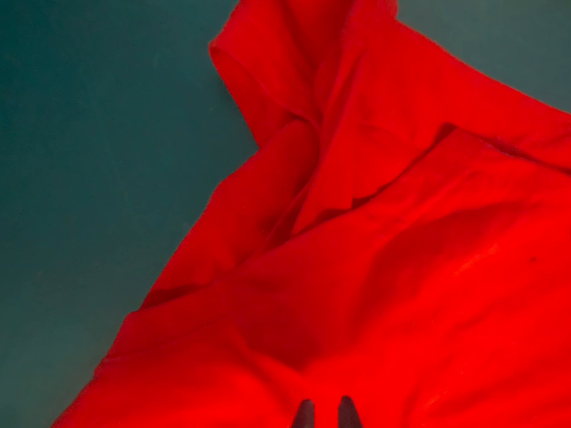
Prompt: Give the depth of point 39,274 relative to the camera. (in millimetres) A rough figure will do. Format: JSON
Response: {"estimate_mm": 151}

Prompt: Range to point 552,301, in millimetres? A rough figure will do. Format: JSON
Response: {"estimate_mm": 147}

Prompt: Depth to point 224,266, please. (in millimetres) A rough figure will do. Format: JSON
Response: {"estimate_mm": 147}

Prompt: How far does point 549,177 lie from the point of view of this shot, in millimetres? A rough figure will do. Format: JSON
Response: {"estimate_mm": 150}

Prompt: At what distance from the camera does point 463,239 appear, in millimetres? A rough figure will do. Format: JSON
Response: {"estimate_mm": 143}

